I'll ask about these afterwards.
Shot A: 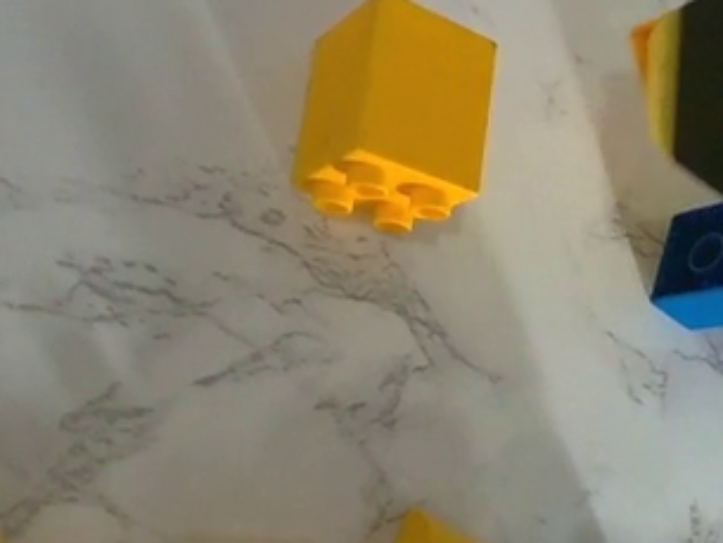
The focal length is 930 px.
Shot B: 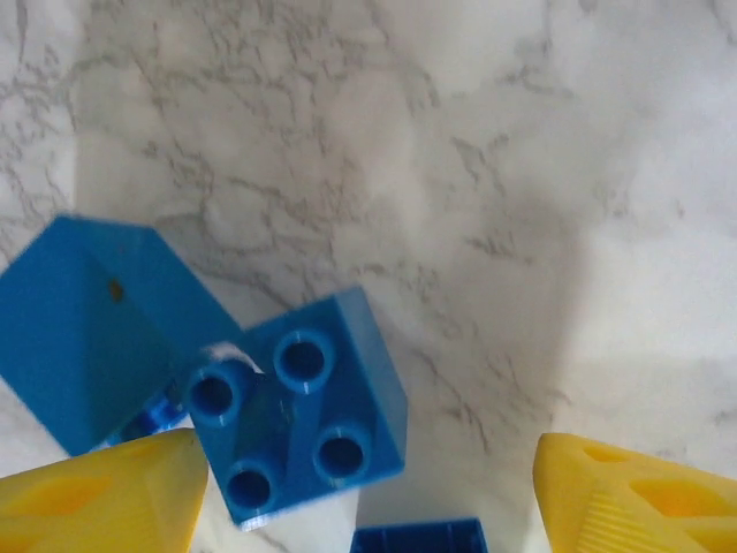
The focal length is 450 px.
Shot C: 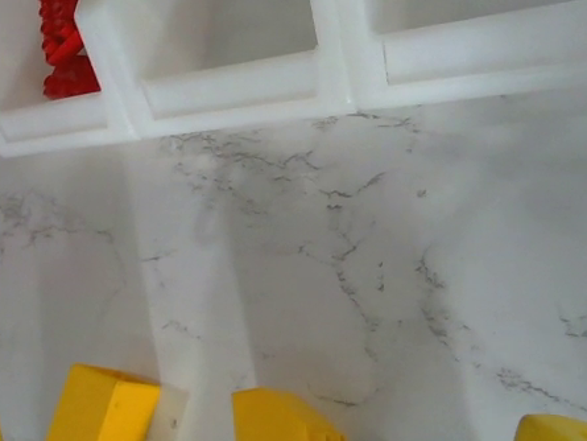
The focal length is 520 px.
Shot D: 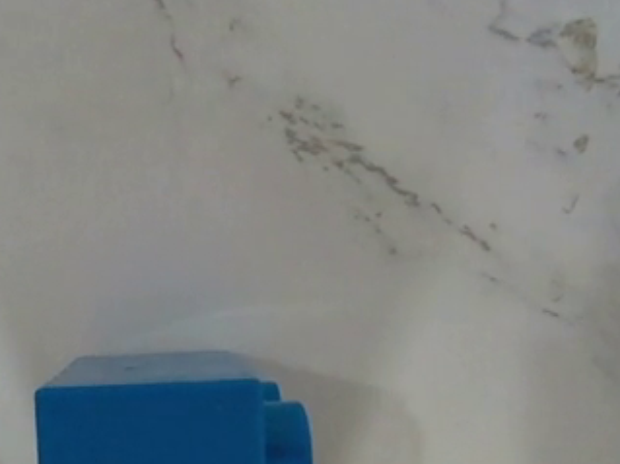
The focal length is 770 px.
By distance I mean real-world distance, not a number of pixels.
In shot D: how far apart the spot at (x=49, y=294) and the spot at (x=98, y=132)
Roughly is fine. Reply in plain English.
I'd say 2 cm.
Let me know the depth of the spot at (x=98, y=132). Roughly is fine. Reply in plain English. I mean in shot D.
The depth is 10 cm.
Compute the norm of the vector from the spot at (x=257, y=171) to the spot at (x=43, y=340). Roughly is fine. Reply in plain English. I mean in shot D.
~3 cm
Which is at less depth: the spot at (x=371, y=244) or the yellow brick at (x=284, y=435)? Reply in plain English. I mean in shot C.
The yellow brick at (x=284, y=435) is nearer.
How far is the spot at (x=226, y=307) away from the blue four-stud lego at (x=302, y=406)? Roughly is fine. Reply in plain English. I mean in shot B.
About 5 cm, straight-line.
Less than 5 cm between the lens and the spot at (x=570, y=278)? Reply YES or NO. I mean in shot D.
NO
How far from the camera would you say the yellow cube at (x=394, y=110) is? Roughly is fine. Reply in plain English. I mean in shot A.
It's 20 cm away.
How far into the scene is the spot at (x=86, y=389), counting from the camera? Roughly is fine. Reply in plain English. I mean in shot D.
Around 6 cm.
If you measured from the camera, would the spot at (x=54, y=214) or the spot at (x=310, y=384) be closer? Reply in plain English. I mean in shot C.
The nearer one is the spot at (x=310, y=384).
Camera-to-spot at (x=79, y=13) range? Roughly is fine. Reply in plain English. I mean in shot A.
20 cm, roughly.
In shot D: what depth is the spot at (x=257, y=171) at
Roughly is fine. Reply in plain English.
The spot at (x=257, y=171) sits about 10 cm away.
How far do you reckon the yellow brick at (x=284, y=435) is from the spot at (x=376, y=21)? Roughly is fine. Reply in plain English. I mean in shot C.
About 16 cm, straight-line.
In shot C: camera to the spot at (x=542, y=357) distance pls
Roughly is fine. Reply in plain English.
It's 19 cm away.
